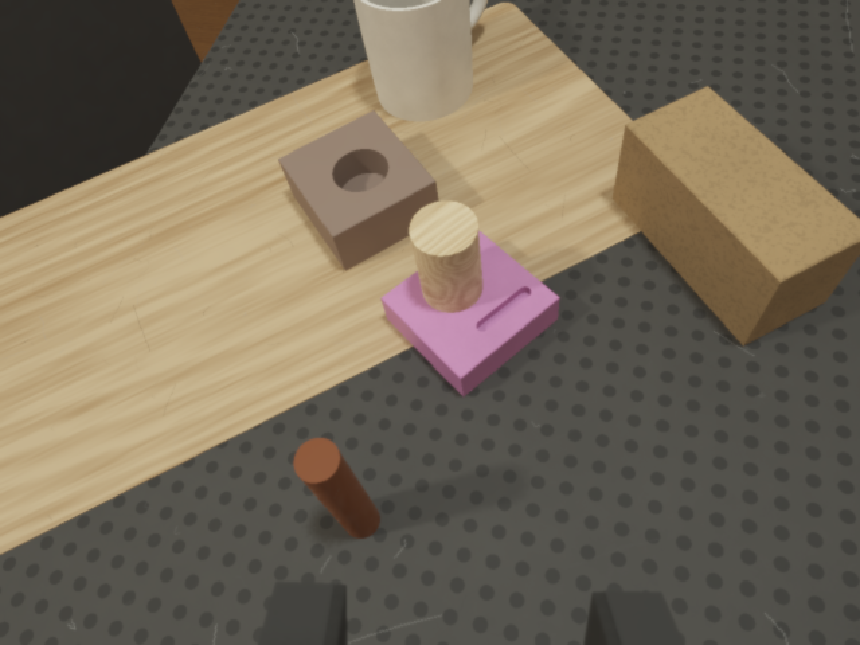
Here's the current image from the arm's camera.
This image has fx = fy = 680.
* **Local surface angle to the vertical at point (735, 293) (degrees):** 0
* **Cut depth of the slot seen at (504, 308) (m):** 0.006
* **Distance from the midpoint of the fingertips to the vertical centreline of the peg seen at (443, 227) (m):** 0.192
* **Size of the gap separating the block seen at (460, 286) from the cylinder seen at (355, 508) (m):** 0.072
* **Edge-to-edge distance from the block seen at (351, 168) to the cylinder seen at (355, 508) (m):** 0.141
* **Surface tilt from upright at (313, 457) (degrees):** 90
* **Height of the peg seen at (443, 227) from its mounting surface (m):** 0.051
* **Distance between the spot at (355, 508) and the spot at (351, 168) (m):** 0.221
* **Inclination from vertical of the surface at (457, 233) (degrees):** 90
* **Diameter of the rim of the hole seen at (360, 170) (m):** 0.034
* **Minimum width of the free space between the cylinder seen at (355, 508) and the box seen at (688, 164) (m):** 0.206
